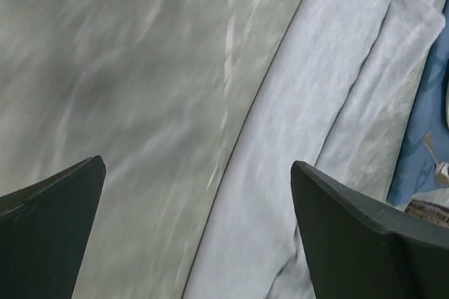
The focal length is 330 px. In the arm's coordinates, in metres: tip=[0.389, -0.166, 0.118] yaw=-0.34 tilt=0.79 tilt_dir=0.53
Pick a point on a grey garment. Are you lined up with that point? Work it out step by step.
Grey garment: at (366, 24)
Where the gripper would land, going straight down: (122, 115)
Error right in the picture ≈ 0.255 m
Error up in the picture ≈ 0.064 m
Picture right, in the arm's axes = (cos(yaw), sin(yaw)) = (cos(-0.34), sin(-0.34)) = (0.943, -0.333)
Picture up, in the arm's axes = (-sin(yaw), cos(yaw)) = (0.333, 0.943)
Move = error right × picture right + error up × picture up = 0.255 × (0.943, -0.333) + 0.064 × (0.333, 0.943) = (0.262, -0.025) m
Goal = tip + move = (0.389, -0.166) + (0.262, -0.025) = (0.651, -0.191) m
Length of the move = √(0.262² + (-0.025)²) = 0.263 m
Lined up (within 0.02 m)? 0.263 ≥ 0.02, so no
